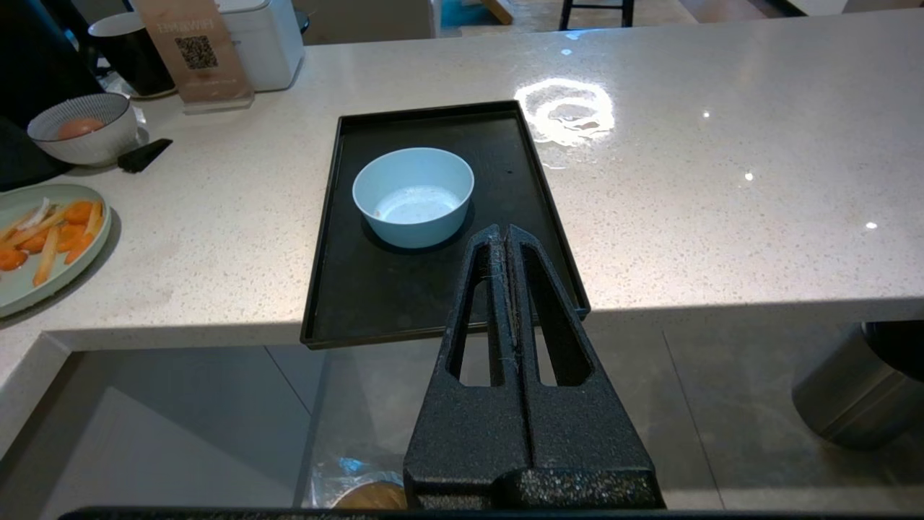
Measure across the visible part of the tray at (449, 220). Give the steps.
Real span ≈ 24.9 cm
Endpoints: (318, 234), (555, 209)
Span in the image = √((555 - 318)² + (234 - 209)²) = 238 px
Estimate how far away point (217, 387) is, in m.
0.746
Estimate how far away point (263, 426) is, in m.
0.895
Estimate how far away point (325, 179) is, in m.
0.565
